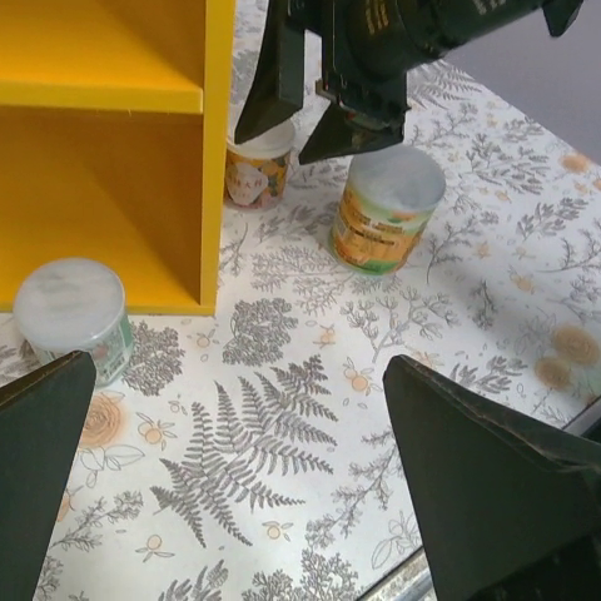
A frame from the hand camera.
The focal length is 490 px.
Operator: To look directly at the white lid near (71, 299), should a person sharing the camera's viewpoint turn left or right?
[A] left
[B] right
Robot: [A] left
Operator: Suppose someone nudged the white lid farther from the gripper. In the camera's view, would it shift right or left?
[A] left
[B] right
Robot: [A] left
